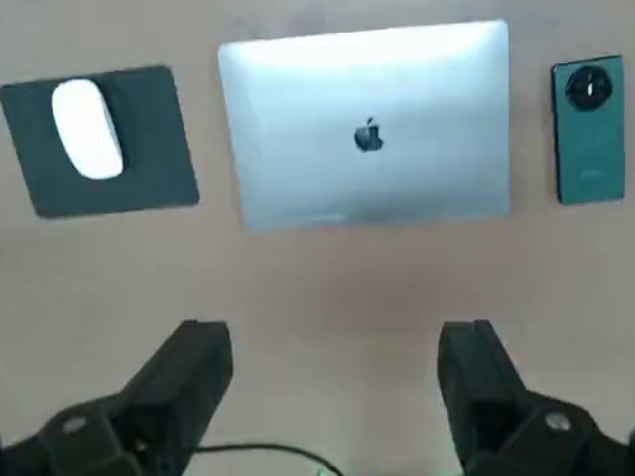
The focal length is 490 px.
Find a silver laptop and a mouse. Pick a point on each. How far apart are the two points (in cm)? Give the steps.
Silver laptop: at (381, 125), depth: about 53.5 cm
Mouse: at (83, 121), depth: about 53.5 cm
Gap across the image: about 32.9 cm
Depth gap = 53.5 - 53.5 = 0.0 cm
Total distance = sqrt(gap across the image^2 + depth gap^2) = sqrt(32.9^2 + 0.0^2) = 32.9 cm
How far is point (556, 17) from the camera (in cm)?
50.4
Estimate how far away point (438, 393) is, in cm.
63.1
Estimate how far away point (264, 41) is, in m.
0.518
